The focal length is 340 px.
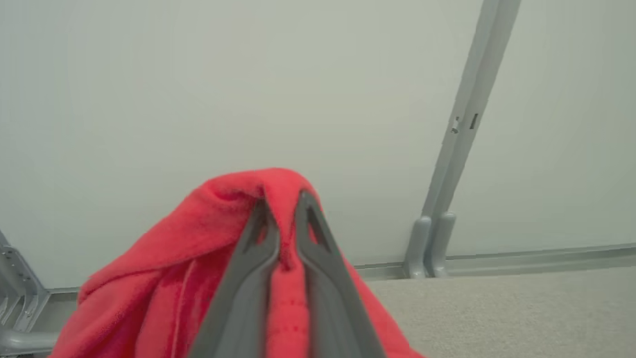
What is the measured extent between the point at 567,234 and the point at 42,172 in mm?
1170

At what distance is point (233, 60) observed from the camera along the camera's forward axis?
0.49 m

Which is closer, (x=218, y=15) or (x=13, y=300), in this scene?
(x=218, y=15)

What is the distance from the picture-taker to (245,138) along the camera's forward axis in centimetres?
57.3

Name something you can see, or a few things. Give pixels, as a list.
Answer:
- garment (123, 333)

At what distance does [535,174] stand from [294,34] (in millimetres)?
598

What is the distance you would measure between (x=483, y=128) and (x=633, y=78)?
0.28 metres

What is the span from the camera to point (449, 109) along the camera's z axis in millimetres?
624

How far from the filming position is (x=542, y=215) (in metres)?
0.85

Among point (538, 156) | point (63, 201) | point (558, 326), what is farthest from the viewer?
point (538, 156)

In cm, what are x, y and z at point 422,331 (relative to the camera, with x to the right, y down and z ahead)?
(12.5, 18.5, 42.4)

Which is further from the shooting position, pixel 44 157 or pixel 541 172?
pixel 541 172

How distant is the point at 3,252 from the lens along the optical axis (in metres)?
0.61

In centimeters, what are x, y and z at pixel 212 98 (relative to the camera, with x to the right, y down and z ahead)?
(-16.5, -12.7, 51.8)

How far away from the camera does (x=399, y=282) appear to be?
49.4cm

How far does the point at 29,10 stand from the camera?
381mm

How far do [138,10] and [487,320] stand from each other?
594mm

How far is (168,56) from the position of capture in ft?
1.53
